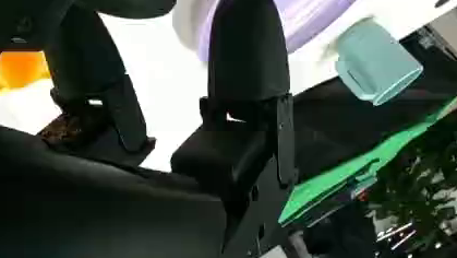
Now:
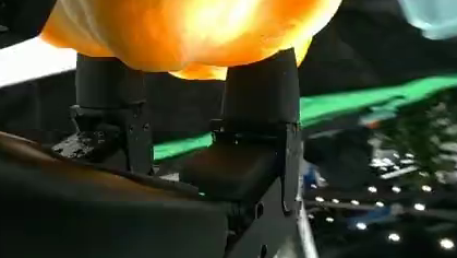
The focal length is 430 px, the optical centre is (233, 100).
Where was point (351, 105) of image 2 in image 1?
[337, 181]
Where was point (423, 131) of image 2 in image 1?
[411, 188]
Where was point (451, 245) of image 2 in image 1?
out of view
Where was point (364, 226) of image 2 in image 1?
out of view
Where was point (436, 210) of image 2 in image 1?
out of view
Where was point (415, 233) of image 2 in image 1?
out of view
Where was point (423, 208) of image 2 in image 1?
out of view
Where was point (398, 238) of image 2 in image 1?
out of view
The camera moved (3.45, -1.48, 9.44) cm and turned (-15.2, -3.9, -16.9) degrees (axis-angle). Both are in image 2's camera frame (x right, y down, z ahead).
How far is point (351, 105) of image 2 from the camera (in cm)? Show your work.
In image 1: (337, 181)
Lens distortion: small
With the camera's turn undone = (337, 181) rotated by (15.2, 3.9, 16.9) degrees = (354, 99)
Parallax in y = 99 - 105 = -6 px, too small to triangulate
Depth by eye ≈ 100.8 cm
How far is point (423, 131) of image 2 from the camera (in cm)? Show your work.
In image 1: (411, 188)
Lens distortion: small
With the camera's turn undone = (411, 188) rotated by (15.2, 3.9, 16.9) degrees = (422, 127)
Parallax in y = 127 - 131 = -4 px, too small to triangulate
Depth by eye ≈ 375.6 cm
